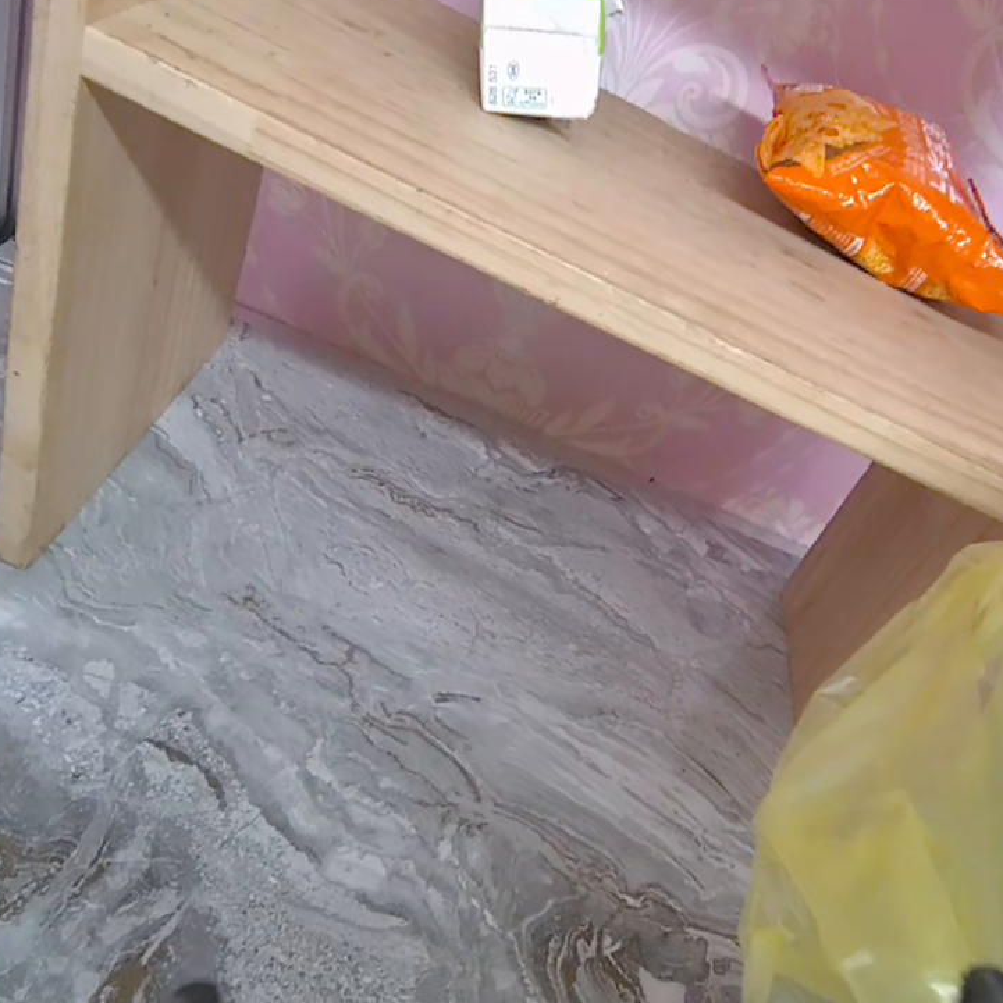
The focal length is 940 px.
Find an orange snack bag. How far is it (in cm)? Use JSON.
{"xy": [850, 157], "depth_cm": 38.8}
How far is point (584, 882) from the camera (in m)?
0.39
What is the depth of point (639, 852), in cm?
41.5
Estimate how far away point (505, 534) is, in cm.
53.1
